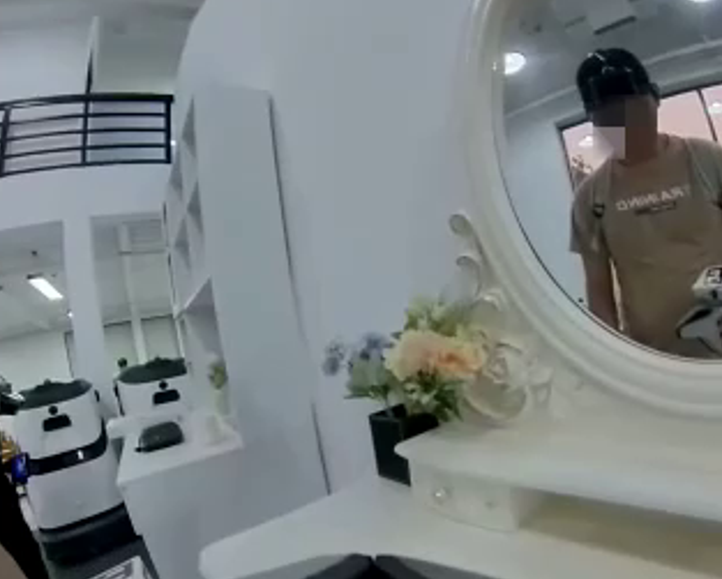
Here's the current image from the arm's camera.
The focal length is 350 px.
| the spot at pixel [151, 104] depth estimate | 3263 mm |
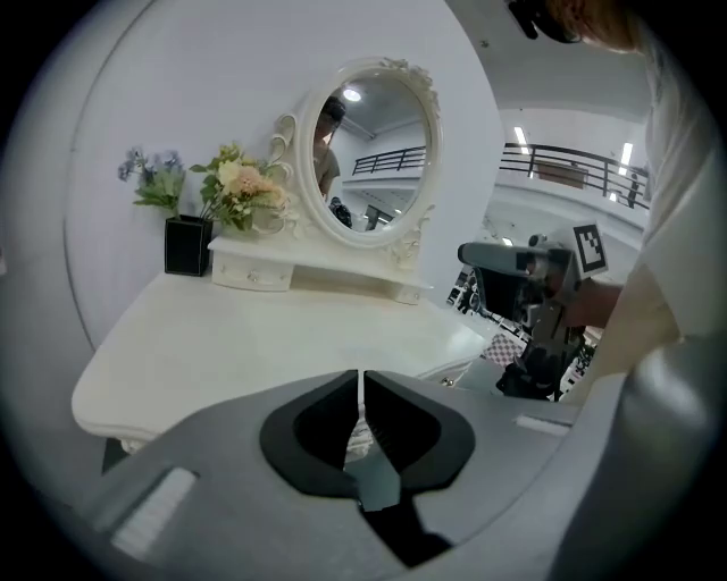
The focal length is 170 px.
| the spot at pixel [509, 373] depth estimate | 960 mm |
